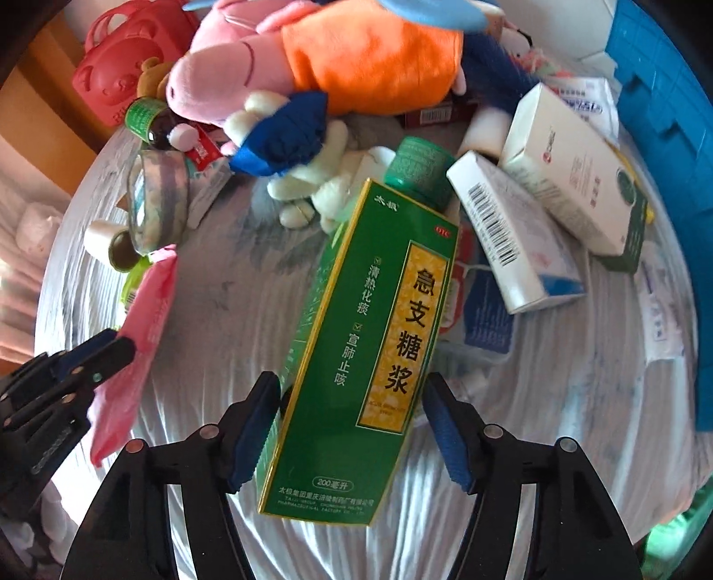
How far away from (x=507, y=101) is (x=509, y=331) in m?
0.183

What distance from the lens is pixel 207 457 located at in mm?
61

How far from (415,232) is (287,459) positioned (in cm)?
11.0

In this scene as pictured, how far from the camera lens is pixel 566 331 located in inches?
5.83

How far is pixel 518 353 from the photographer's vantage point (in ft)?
0.495

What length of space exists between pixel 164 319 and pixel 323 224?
13.0 cm

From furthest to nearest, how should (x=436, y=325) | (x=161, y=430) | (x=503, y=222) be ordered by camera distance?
1. (x=161, y=430)
2. (x=436, y=325)
3. (x=503, y=222)

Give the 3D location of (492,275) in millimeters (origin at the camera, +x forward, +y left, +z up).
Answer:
(137, -77, 16)

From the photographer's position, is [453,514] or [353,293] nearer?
[353,293]

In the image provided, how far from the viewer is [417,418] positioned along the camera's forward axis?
0.146 meters

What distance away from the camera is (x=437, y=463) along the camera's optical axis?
0.461 feet

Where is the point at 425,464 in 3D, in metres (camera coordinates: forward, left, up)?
(0.142, -0.044, -0.096)

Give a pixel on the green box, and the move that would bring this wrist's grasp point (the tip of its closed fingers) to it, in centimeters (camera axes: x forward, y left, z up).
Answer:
[370,339], offset (-2.2, -0.6, 2.3)

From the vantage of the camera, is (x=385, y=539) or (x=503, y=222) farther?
(x=385, y=539)

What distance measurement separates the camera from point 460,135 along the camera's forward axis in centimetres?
20.4

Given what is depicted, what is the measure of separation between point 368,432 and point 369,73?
18.1 centimetres

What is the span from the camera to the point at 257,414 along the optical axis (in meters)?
0.087

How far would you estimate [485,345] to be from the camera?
129mm
